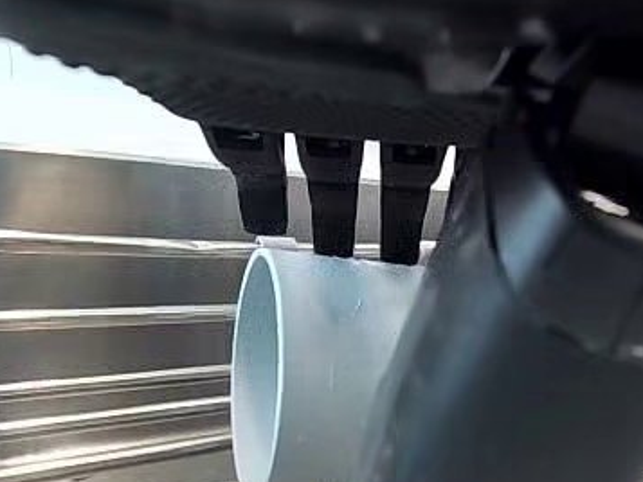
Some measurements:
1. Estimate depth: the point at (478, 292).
The point at (478, 292) sits about 5.7 centimeters away.
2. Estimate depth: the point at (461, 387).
The point at (461, 387) sits about 6.0 centimeters away.
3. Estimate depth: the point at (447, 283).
The point at (447, 283) sits about 6.2 centimeters away.
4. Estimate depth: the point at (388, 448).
The point at (388, 448) sits about 7.1 centimeters away.
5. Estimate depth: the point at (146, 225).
The point at (146, 225) sits about 38.0 centimeters away.
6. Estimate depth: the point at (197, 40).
The point at (197, 40) sits about 5.9 centimeters away.
